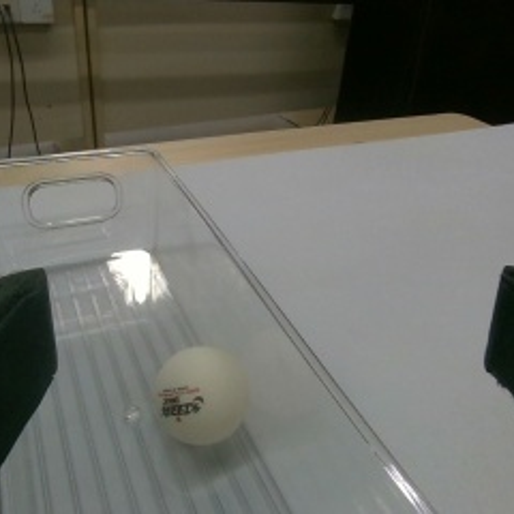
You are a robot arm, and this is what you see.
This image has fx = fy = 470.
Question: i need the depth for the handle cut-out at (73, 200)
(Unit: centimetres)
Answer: 27.5 cm.

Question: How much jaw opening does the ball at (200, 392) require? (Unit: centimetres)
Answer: 3.6 cm.

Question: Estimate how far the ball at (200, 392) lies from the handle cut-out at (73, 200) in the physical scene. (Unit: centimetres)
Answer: 15.1 cm.

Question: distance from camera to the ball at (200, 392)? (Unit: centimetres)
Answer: 17.9 cm.

